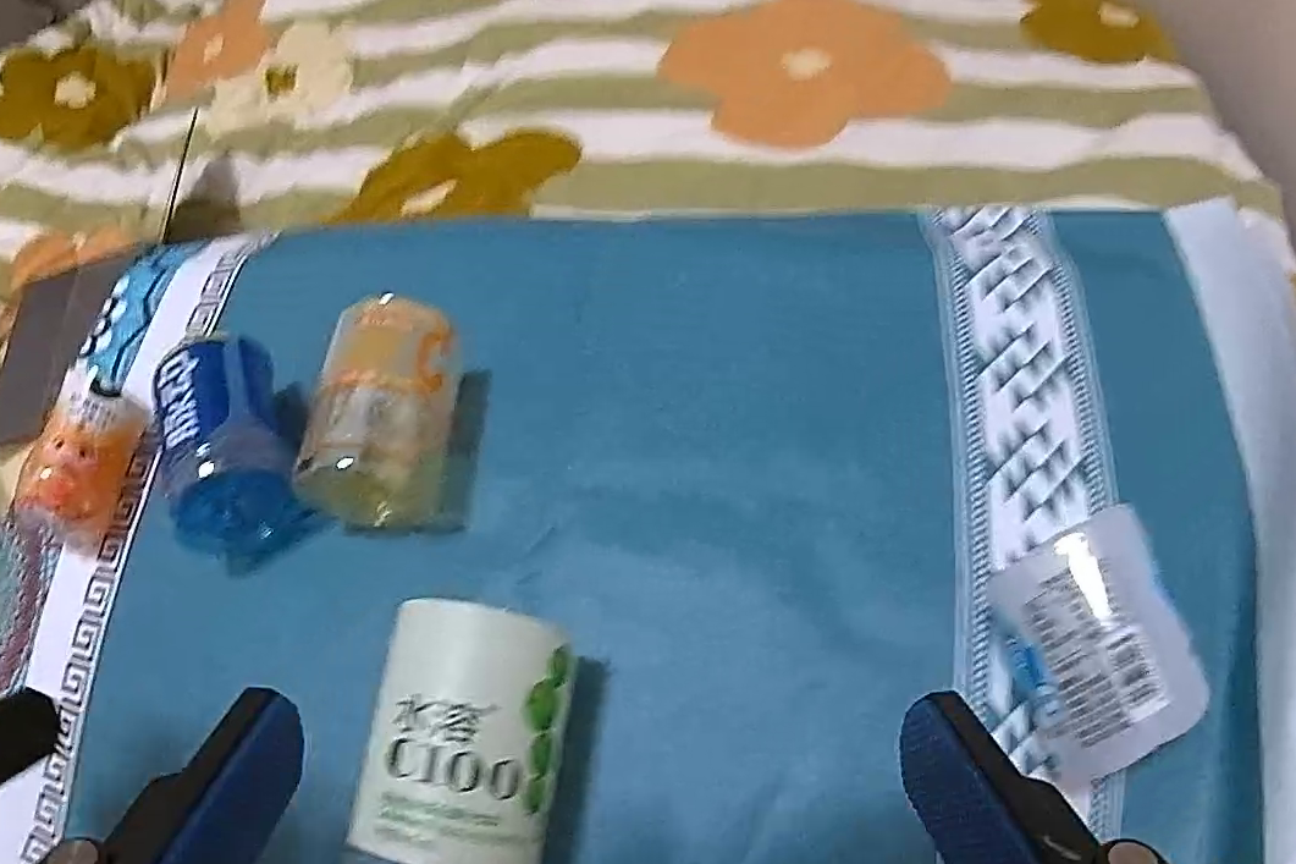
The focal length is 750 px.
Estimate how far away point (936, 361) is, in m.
0.295
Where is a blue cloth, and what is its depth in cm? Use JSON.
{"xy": [777, 441], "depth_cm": 29.6}
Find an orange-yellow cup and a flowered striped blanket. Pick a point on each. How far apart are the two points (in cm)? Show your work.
Orange-yellow cup: pixel (380, 417), depth ≈ 27.4 cm
Flowered striped blanket: pixel (594, 26), depth ≈ 73.9 cm
Gap across the image ≈ 50.9 cm
Depth gap = 73.9 - 27.4 = 46.5 cm
Distance = √(gap across the image² + depth gap²) = √(50.9² + 46.5²) = 68.9 cm
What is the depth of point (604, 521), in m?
0.297
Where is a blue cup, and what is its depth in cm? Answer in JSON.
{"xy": [227, 441], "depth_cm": 28.4}
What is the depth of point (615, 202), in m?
0.620
